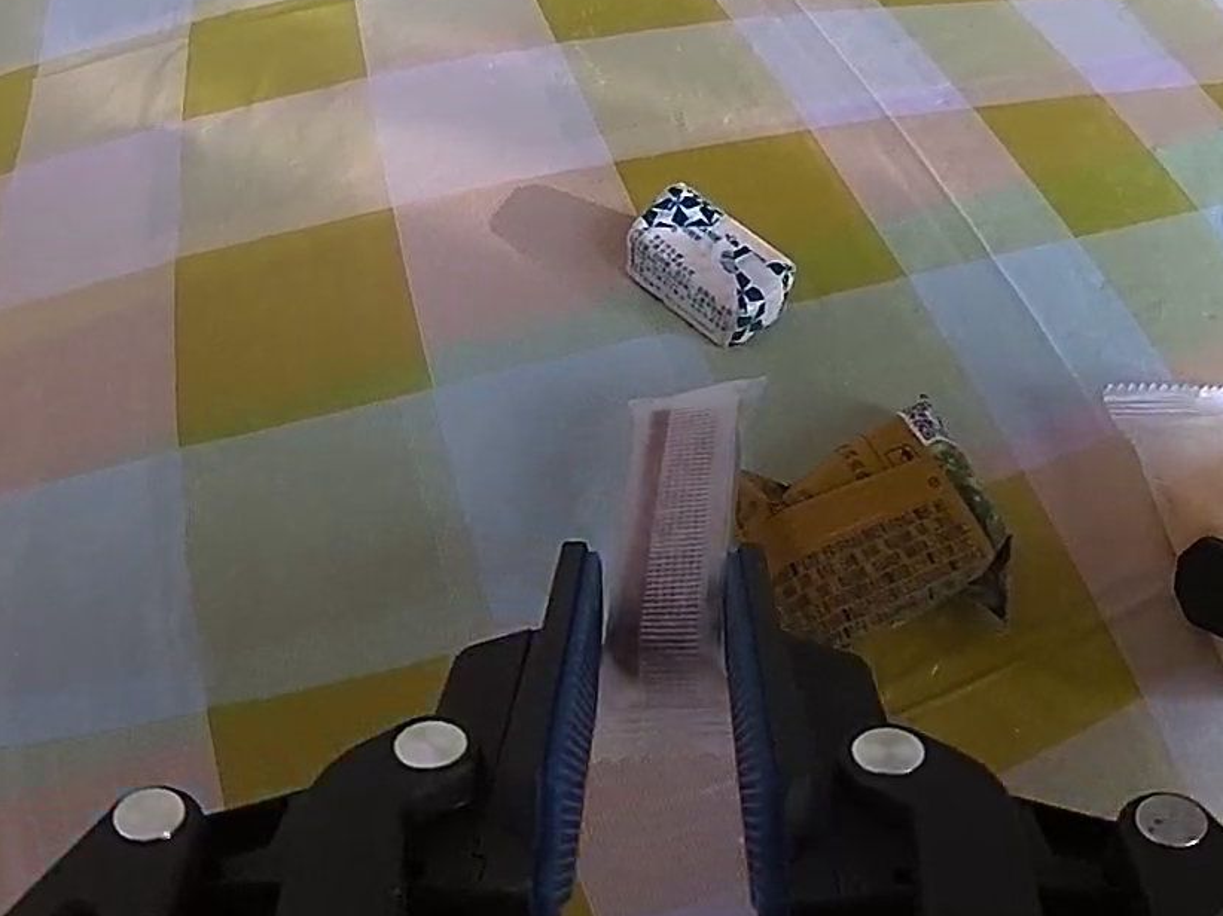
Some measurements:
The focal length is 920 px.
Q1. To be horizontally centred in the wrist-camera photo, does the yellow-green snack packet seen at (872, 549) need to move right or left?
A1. left

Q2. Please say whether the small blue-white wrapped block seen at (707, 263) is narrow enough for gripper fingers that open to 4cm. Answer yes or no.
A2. yes

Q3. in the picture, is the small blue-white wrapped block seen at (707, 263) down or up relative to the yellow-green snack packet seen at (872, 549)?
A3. up

